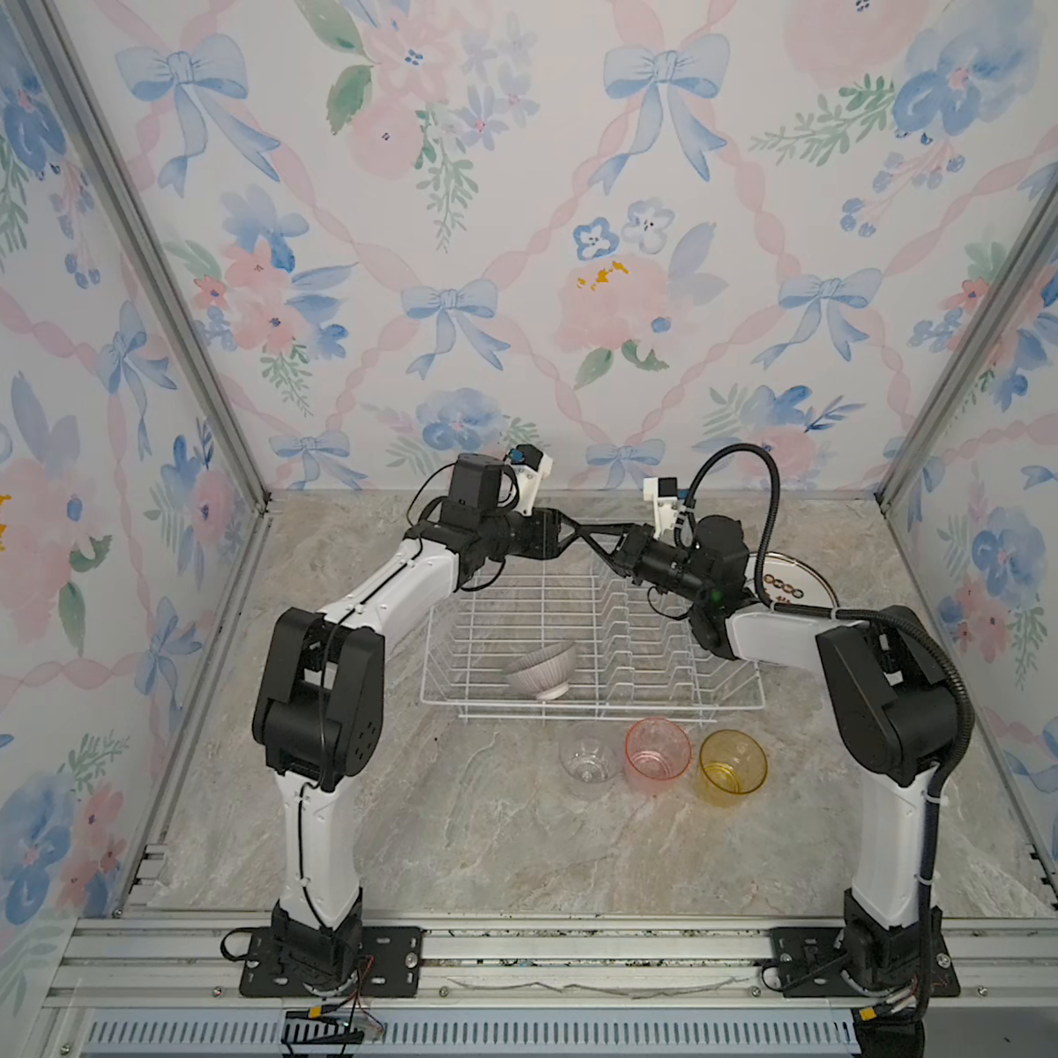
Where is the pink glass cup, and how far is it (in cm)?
(656, 757), 90.6 cm
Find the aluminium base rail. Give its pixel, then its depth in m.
(488, 989), 0.742 m
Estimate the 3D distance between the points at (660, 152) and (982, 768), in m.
0.93
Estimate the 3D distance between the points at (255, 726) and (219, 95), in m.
0.73
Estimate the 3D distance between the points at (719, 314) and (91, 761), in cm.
104.2
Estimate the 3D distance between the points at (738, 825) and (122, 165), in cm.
114.8
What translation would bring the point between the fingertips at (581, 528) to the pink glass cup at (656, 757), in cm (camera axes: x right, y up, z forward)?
10.2, -31.6, -0.9
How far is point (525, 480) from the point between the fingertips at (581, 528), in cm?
11.1
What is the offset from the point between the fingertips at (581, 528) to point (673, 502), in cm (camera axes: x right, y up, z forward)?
12.0, 3.4, -3.4
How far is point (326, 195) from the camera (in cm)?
86.7
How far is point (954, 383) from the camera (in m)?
1.04
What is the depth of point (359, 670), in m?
0.53
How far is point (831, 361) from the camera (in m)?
1.05
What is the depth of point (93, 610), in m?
0.79
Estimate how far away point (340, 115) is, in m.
0.80
